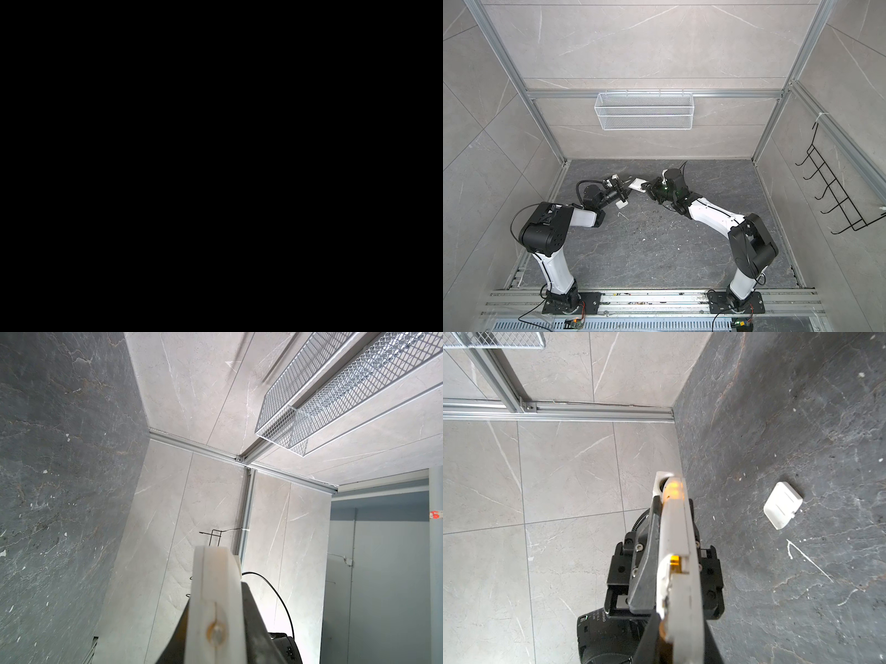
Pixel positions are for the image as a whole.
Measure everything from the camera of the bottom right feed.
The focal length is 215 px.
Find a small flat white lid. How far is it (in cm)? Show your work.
Position in the image: (782, 505)
Edges: (768, 498), (794, 513)
Span in the image = √((794 - 768)² + (513 - 498)²) = 30 px
Physical span ≈ 3.9 cm
Depth = focal length × physical span / span in the image = 215 × 3.9 / 30 = 27.9 cm
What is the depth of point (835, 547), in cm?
23.4
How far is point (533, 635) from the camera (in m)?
0.53
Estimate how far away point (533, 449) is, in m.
0.59
